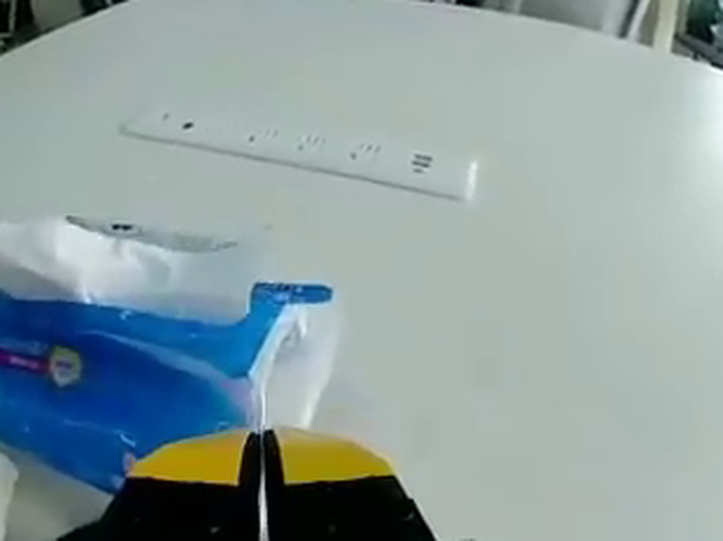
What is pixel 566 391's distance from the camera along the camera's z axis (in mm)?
235

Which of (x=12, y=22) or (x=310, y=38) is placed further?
(x=12, y=22)

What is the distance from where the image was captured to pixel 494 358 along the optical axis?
0.248 m

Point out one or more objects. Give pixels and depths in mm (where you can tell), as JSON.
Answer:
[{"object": "white table", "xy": [628, 251], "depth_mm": 320}, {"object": "clear crinkled plastic bag", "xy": [105, 265]}, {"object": "blue tissue pack", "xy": [129, 370], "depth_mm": 150}, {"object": "long white power strip", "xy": [298, 154], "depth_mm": 381}]

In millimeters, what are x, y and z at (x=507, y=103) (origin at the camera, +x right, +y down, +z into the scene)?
(162, -169, 487)

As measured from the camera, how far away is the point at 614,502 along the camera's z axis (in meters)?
0.189

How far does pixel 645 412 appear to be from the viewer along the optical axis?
8.86 inches

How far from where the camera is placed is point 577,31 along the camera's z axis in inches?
30.70

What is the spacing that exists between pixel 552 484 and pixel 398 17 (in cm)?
72.8

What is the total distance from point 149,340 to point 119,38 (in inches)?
26.69

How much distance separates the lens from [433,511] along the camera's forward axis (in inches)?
7.38

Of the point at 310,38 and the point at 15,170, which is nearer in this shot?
the point at 15,170

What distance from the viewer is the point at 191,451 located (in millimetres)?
94

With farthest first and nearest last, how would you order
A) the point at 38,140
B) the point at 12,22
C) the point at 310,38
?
1. the point at 12,22
2. the point at 310,38
3. the point at 38,140

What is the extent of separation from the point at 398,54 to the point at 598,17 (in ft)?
2.859

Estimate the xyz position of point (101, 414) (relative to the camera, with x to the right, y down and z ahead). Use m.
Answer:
(-0.087, 0.053, 0.149)

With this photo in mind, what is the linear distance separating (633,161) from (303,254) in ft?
1.117

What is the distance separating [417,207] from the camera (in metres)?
0.340
